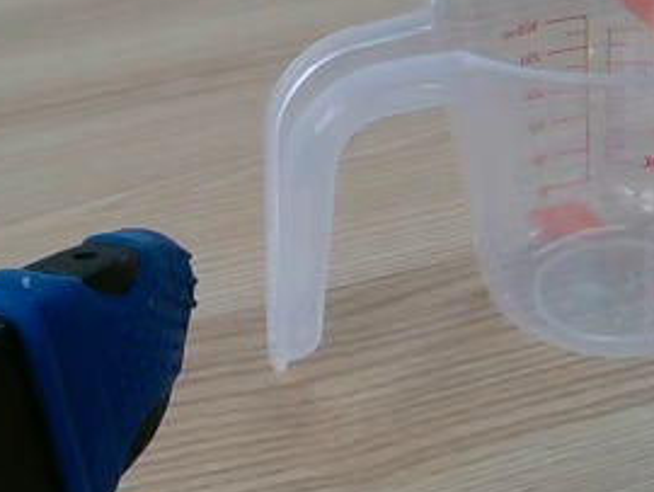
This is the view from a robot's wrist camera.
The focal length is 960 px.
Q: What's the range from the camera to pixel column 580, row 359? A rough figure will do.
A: 244 mm
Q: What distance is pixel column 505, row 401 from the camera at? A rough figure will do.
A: 237 mm
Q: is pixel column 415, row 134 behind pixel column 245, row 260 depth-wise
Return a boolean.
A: true
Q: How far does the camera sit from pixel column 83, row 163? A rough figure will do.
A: 383 mm
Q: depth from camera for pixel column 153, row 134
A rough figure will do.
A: 395 mm
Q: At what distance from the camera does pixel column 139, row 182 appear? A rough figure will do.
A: 363 mm
